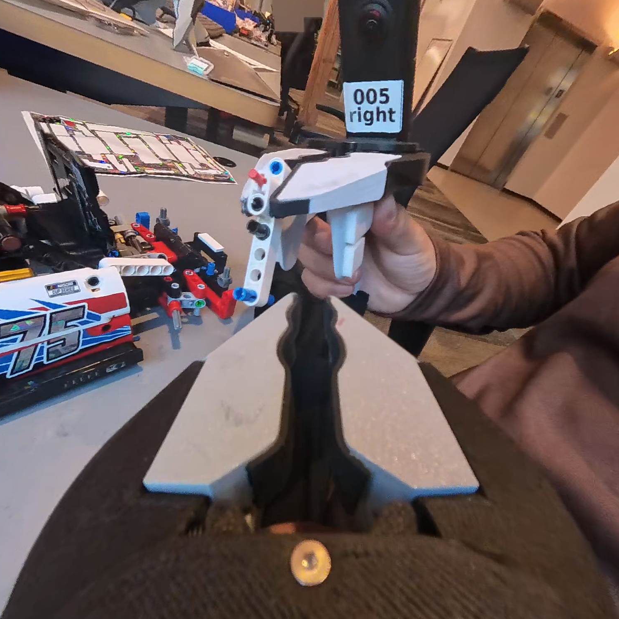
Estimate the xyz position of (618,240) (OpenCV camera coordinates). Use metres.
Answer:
(0.269, -0.059, 0.292)

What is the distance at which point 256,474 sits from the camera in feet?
0.22

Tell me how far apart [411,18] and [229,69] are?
50.5 cm

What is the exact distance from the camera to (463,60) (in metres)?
1.09

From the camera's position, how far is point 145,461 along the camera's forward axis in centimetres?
6.7

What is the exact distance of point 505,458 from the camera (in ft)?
0.22

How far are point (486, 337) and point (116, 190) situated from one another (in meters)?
1.88

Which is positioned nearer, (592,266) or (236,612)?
(236,612)

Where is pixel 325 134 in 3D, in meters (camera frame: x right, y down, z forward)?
(0.041, -0.422, 0.845)

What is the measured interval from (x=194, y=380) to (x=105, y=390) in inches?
4.67

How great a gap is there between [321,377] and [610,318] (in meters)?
0.17

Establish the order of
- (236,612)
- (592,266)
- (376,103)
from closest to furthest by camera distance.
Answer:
(236,612), (376,103), (592,266)

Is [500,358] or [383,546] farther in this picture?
[500,358]

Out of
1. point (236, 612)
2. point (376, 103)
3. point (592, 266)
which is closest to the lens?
point (236, 612)

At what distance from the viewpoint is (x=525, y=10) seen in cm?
436.2

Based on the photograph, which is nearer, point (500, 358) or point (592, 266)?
point (500, 358)

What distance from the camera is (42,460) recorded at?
14.1 centimetres

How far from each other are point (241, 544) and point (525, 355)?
24.0cm

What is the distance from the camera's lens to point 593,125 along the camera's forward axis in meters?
4.74

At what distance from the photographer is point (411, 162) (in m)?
0.17

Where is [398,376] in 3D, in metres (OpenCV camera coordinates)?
(0.024, 0.019, 0.089)

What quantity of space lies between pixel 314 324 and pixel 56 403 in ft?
0.53

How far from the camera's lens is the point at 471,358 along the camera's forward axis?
1604mm
